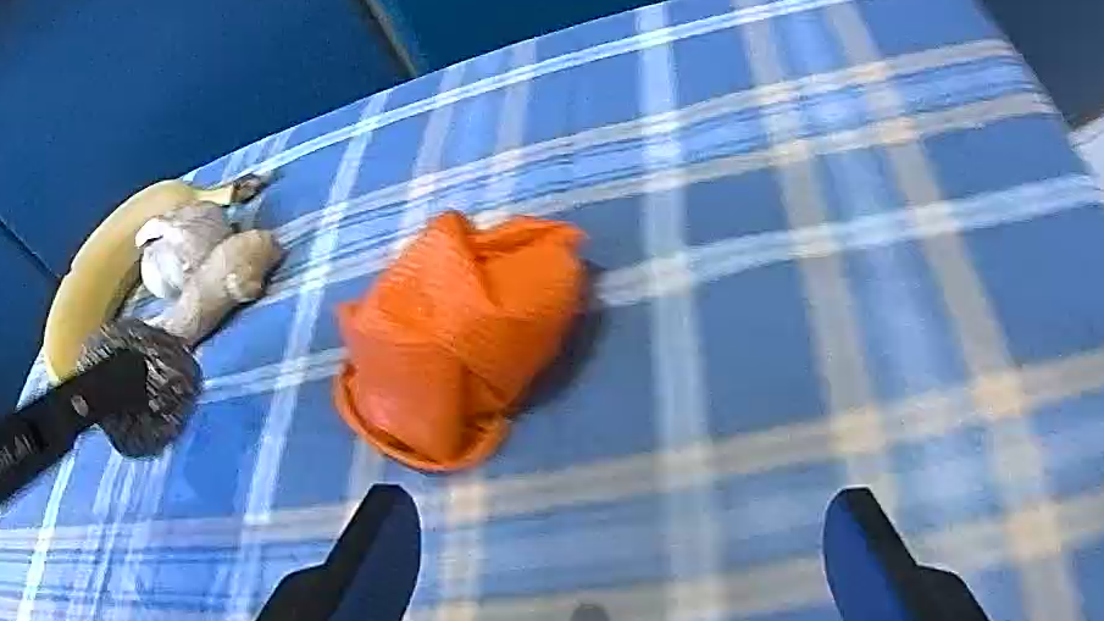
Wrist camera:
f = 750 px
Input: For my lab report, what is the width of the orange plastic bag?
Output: roughly 5.6 cm
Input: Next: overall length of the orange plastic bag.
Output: roughly 8.4 cm
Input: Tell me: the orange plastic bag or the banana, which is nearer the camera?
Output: the orange plastic bag
